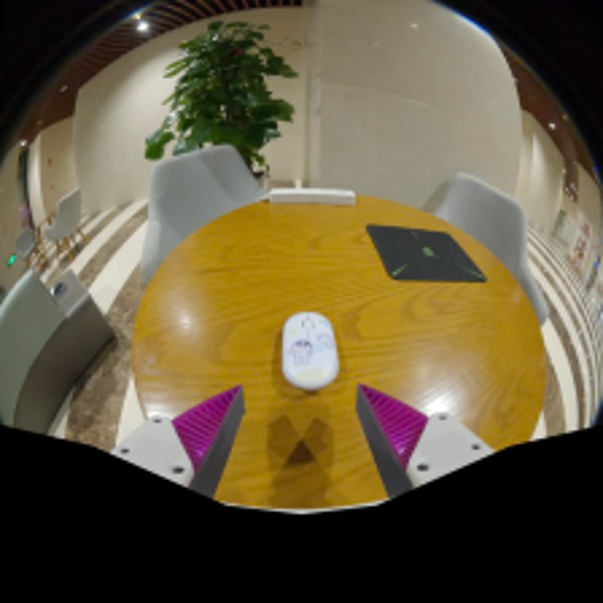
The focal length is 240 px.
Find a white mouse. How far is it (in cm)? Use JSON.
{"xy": [310, 362], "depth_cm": 23.9}
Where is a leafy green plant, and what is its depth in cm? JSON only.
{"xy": [249, 114], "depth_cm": 117.6}
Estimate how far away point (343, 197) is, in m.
0.598
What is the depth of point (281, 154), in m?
3.040
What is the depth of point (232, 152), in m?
0.996
